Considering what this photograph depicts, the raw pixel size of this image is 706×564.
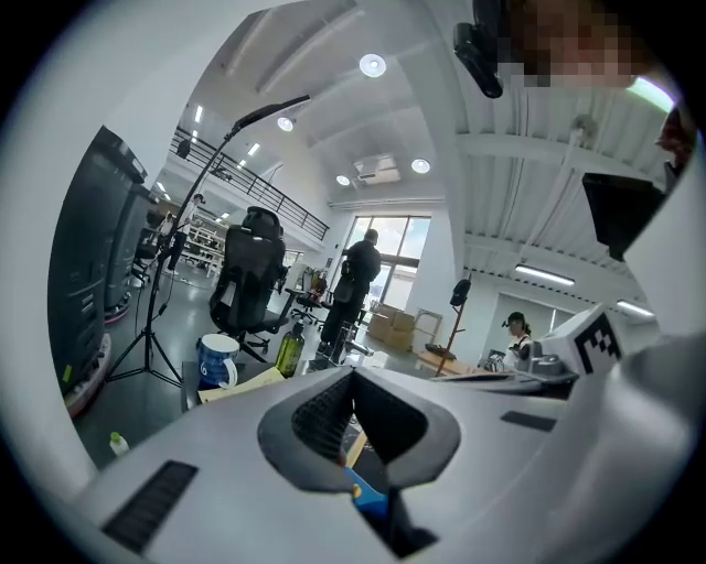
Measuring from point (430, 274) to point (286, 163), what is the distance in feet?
20.684

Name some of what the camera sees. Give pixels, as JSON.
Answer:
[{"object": "blue handle", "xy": [370, 491]}]

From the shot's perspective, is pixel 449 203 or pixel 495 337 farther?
pixel 495 337

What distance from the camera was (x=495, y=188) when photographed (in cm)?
147.1

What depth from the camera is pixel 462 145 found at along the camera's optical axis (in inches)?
43.09

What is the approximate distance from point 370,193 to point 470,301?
5109 millimetres

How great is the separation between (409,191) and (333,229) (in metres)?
3.429

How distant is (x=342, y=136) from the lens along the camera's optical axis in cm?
434.4

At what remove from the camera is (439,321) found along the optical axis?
4.223m

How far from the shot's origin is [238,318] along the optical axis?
0.935 m

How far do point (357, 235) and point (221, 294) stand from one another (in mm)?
6211

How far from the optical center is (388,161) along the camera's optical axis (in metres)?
4.512

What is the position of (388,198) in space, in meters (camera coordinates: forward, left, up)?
(5.450, -1.300, 3.028)

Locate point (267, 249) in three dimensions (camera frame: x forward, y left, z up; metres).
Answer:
(0.936, 0.511, 0.210)

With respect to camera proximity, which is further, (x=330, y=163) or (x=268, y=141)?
(x=330, y=163)

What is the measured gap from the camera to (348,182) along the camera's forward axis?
18.410 feet

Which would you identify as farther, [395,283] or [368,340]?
[395,283]

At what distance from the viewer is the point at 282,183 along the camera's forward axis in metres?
5.300
